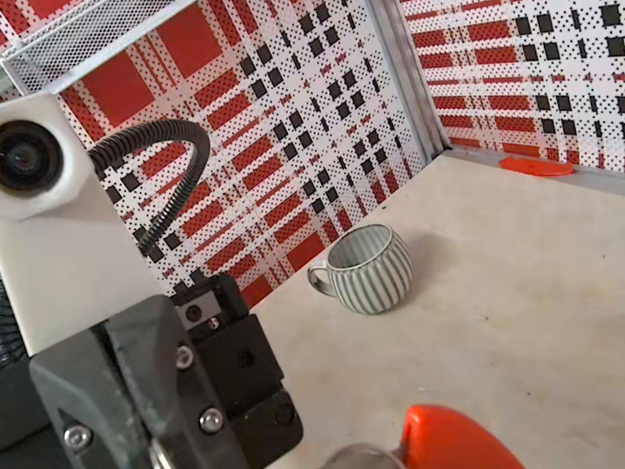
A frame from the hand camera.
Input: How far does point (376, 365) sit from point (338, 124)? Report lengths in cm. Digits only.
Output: 41.1
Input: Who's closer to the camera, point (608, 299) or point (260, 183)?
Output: point (608, 299)
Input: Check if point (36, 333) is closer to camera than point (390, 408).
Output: yes
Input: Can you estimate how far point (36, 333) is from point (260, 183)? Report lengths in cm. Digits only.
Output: 64.3
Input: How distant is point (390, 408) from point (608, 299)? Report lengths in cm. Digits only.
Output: 22.8
